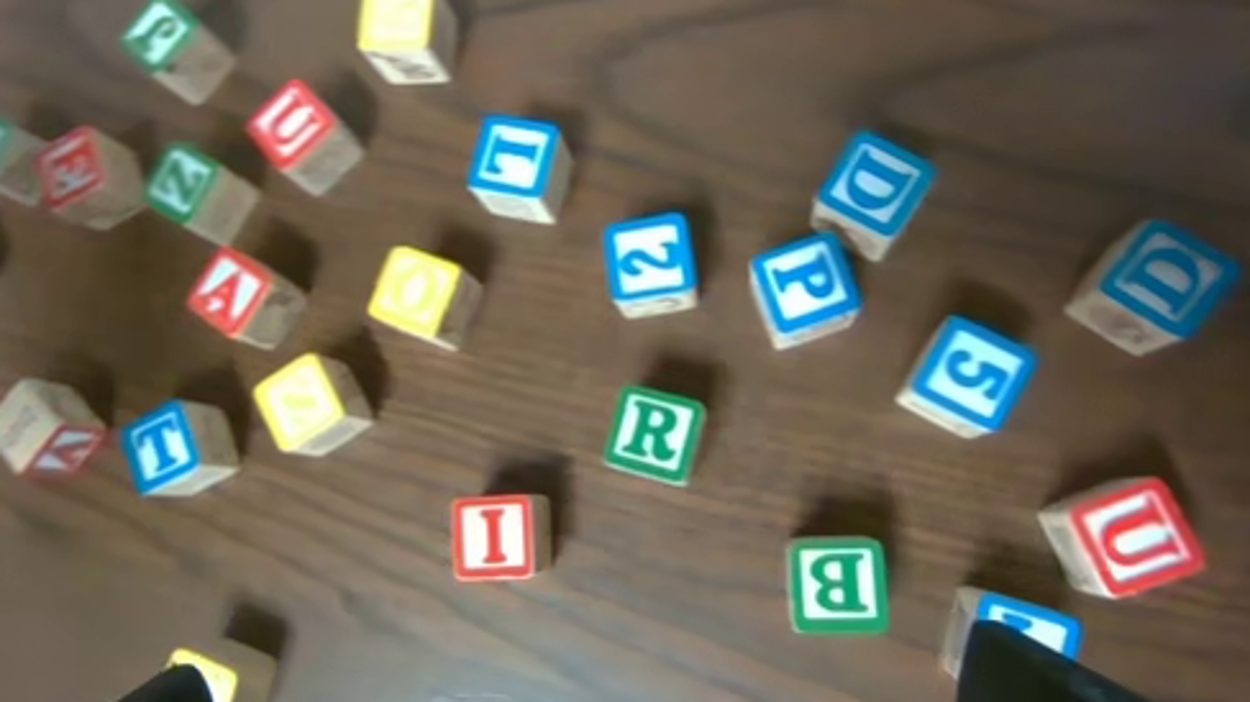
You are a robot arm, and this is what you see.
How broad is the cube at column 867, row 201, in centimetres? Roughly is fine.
About 3 centimetres

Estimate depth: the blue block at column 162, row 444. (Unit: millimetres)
About 337 millimetres

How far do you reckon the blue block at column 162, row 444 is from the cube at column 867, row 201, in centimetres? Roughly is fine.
About 29 centimetres

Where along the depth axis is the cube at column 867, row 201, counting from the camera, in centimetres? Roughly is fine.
About 29 centimetres

